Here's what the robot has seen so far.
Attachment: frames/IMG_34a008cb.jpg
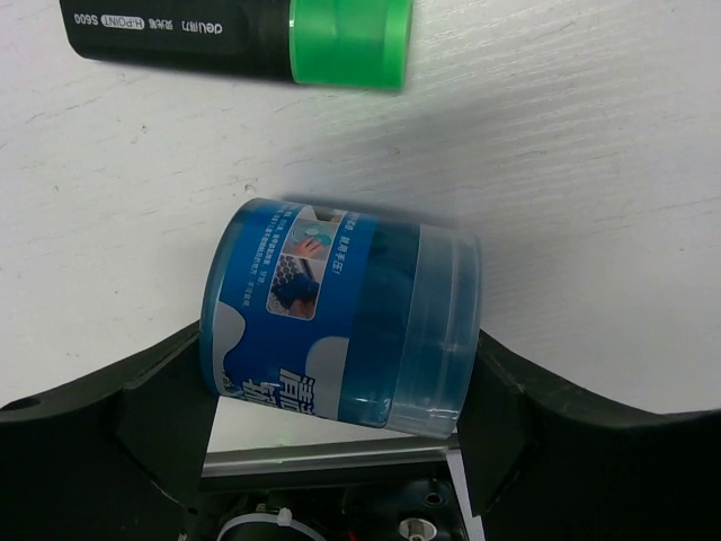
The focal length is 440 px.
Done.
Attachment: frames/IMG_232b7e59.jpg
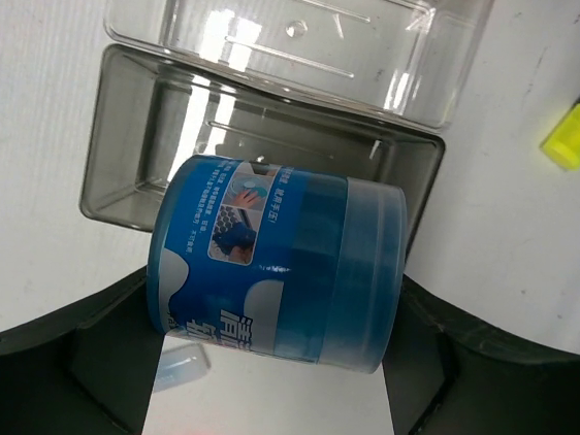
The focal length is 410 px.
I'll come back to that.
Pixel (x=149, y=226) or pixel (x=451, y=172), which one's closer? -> The nearer one is pixel (x=149, y=226).
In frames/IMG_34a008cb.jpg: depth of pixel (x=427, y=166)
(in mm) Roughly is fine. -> I'd say 149 mm.
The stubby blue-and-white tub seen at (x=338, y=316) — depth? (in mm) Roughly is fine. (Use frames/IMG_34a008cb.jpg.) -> 108 mm, roughly.
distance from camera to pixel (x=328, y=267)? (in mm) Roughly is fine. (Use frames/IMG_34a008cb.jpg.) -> 112 mm or so.
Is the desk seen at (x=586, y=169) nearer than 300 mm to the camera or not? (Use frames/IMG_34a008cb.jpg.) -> Yes
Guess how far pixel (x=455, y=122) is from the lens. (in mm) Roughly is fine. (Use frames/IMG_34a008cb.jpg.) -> I'd say 140 mm.
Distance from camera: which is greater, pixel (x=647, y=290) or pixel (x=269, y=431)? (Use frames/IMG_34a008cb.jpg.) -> Pixel (x=269, y=431), by depth.
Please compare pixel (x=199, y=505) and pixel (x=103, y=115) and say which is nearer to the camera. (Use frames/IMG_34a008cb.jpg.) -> Pixel (x=103, y=115) is nearer.
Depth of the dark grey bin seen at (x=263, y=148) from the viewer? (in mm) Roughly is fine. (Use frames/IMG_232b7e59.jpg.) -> Its depth is about 251 mm.
